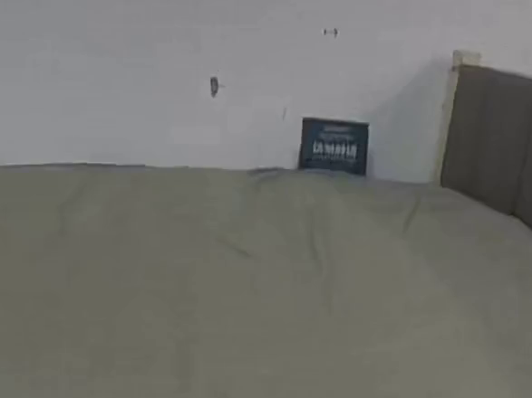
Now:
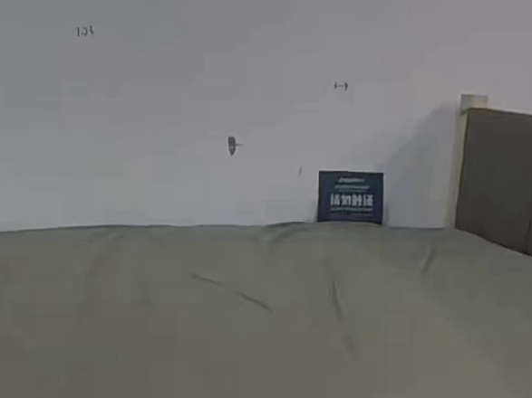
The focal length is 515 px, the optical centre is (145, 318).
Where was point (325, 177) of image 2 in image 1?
[309, 124]
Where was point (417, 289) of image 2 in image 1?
[399, 243]
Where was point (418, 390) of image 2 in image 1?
[396, 347]
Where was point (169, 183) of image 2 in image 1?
[149, 124]
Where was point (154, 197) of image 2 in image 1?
[134, 138]
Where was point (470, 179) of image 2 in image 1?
[459, 137]
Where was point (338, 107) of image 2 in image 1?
[327, 55]
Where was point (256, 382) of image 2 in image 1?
[228, 330]
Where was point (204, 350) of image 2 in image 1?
[176, 295]
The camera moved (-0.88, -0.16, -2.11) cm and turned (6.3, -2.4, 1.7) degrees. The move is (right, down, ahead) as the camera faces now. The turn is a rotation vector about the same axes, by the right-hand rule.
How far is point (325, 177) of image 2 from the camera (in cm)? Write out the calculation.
Match in image 1: (309, 124)
Lens distortion: too large to triangulate
Depth by eye: about 120.4 cm
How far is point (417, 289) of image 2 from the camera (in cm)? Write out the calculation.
Match in image 1: (399, 243)
Lens distortion: too large to triangulate
Depth by eye: about 73.5 cm
